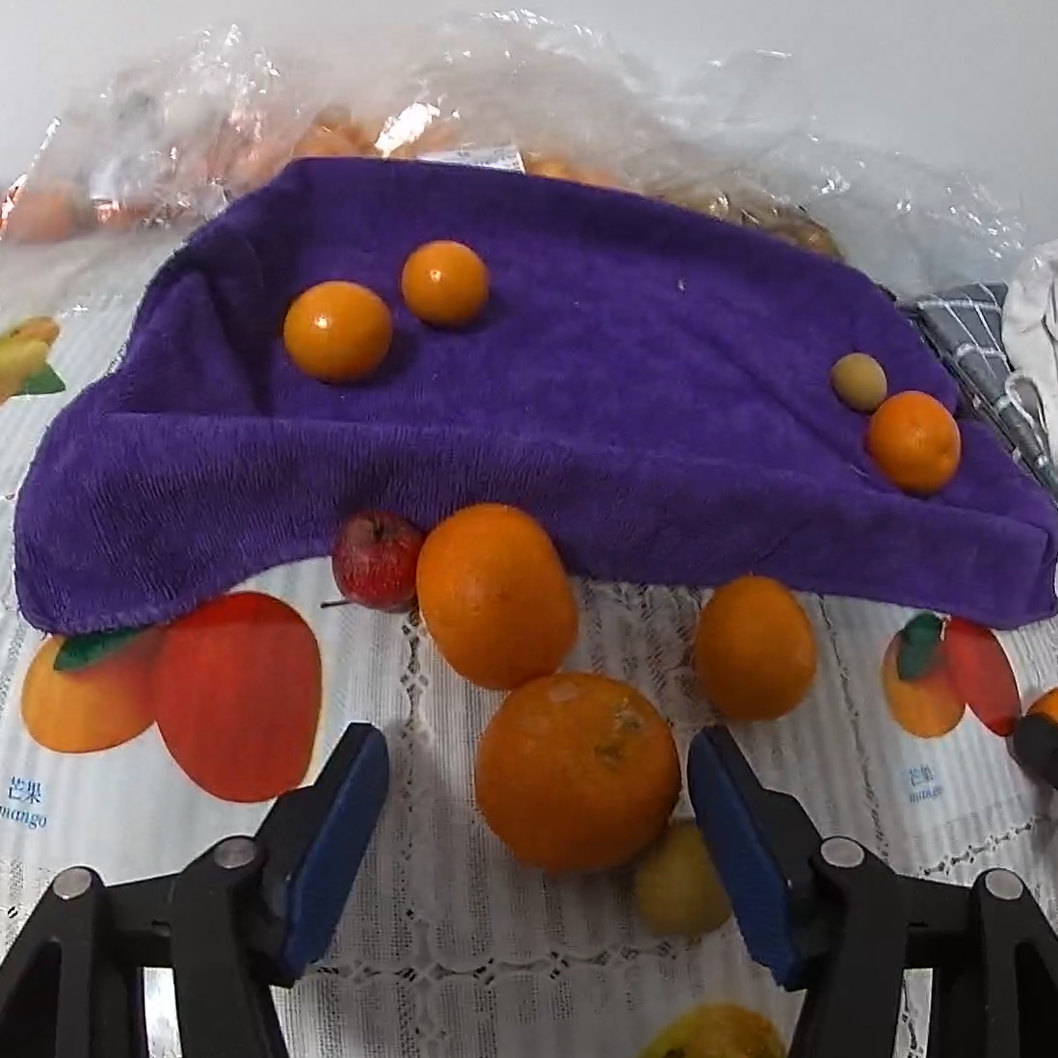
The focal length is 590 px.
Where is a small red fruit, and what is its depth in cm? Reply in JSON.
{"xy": [379, 544], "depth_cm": 13.0}
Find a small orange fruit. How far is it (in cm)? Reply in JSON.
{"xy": [576, 775], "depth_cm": 10.0}
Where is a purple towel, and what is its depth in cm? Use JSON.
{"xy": [641, 392], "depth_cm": 20.5}
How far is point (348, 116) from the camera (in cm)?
24.0
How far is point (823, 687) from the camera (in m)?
0.157
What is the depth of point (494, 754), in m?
0.105
